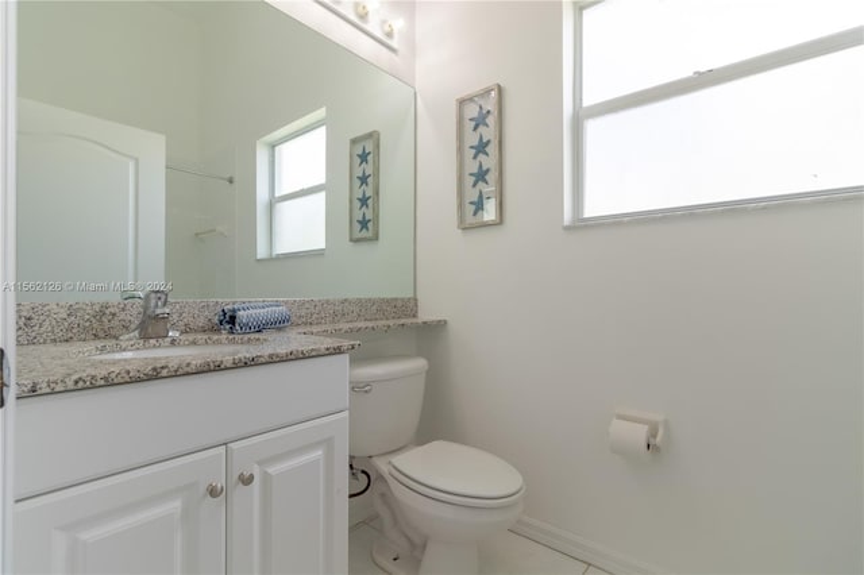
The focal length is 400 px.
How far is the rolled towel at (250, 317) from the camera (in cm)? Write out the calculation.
Edge pixels: (217, 321), (291, 313)
True size ≈ 24.4 cm
Size in pixels = sqrt((291 - 217)^2 + (321 - 313)^2) = 74 px
Depth = focal length * true size / size in pixels = 400 * 24.4 / 74 = 131.9 cm
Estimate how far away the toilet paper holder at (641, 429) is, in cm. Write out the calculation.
Edge pixels: (608, 430), (667, 430)
True size ≈ 19.6 cm
Size in pixels = 667 - 608 = 59 px
Depth = focal length * true size / size in pixels = 400 * 19.6 / 59 = 132.9 cm
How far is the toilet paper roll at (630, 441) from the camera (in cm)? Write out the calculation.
Edge pixels: (608, 440), (650, 440)
True size ≈ 13.7 cm
Size in pixels = 650 - 608 = 42 px
Depth = focal length * true size / size in pixels = 400 * 13.7 / 42 = 130.5 cm
